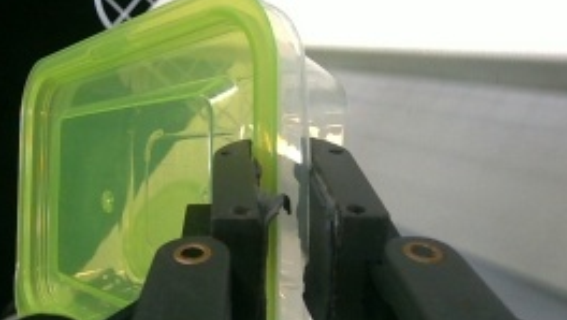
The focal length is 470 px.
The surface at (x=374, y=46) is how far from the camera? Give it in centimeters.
~48.6 centimeters
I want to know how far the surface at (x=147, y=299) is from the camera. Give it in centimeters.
~6.1 centimeters
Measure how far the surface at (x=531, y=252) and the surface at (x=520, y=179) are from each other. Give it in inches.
~2.0 inches
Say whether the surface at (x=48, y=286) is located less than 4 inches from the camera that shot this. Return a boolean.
false
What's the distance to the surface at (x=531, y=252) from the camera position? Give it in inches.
~11.4 inches
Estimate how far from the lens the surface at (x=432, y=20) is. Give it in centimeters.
~46.8 centimeters
